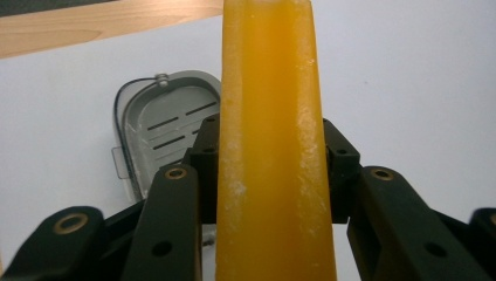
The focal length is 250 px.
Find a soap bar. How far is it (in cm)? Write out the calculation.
Position in the image: (274, 224)
Edge pixels: (220, 140), (323, 140)
Span in pixels = 323 - 220 = 103 px
True span ≈ 3.1 cm
Distance = focal length · true span / span in pixels = 250 · 3.1 / 103 = 7.5 cm
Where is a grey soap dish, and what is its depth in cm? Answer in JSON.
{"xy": [164, 103], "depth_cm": 20.0}
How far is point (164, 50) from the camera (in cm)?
24.9
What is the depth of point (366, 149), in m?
0.259
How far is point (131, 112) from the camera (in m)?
0.191
